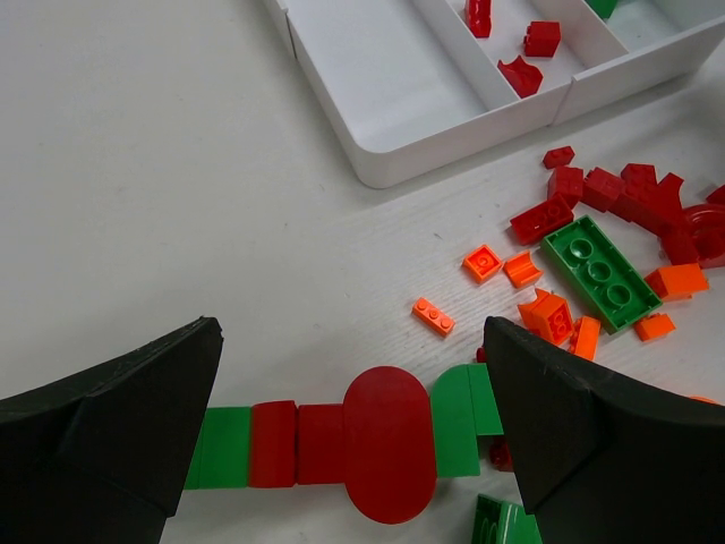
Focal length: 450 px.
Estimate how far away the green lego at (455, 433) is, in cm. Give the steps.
Actual size ≈ 4.5 cm
Edge pixels: (449, 368), (459, 476)
Apparent size = sqrt((459 - 449)^2 + (476 - 368)^2) = 108 px
Distance from the camera = focal length * actual size / apparent size = 450 * 4.5 / 108 = 18.8 cm
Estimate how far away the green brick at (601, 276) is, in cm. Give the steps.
Actual size ≈ 6.3 cm
Edge pixels: (563, 228), (637, 320)
Apparent size = sqrt((637 - 563)^2 + (320 - 228)^2) = 118 px
Distance from the camera = focal length * actual size / apparent size = 450 * 6.3 / 118 = 24.0 cm
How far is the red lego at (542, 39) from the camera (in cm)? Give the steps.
Actual size ≈ 2.5 cm
Edge pixels: (523, 39), (561, 39)
Apparent size = 561 - 523 = 38 px
Distance from the camera = focal length * actual size / apparent size = 450 * 2.5 / 38 = 29.6 cm
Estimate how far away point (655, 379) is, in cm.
23.1
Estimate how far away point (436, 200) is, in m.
0.28
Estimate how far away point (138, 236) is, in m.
0.28
